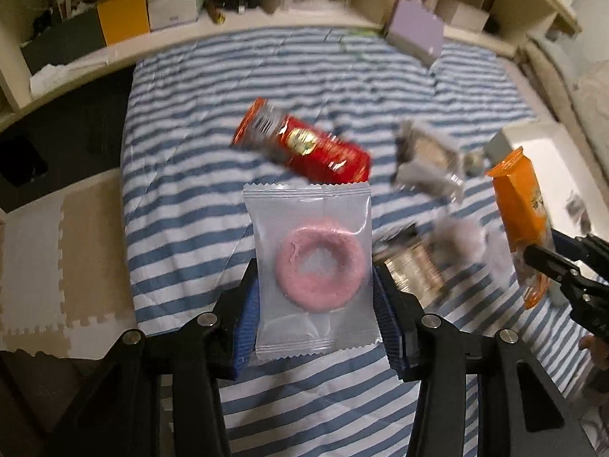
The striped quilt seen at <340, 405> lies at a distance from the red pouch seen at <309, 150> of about 23 cm.
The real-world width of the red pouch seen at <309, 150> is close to 5 cm.
